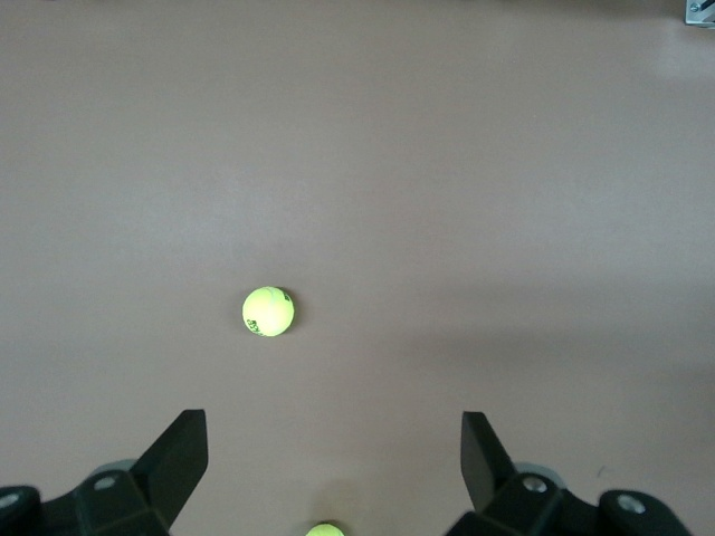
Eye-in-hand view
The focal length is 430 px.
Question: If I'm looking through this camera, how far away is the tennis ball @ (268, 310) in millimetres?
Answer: ~566 mm

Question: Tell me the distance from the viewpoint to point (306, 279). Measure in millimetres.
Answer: ~623 mm

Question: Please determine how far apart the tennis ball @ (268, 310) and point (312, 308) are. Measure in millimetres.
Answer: ~78 mm

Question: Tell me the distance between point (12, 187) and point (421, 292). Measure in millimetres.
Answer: ~603 mm

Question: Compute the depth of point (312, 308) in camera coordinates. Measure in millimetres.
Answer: ~625 mm

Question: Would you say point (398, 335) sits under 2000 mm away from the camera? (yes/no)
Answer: Yes

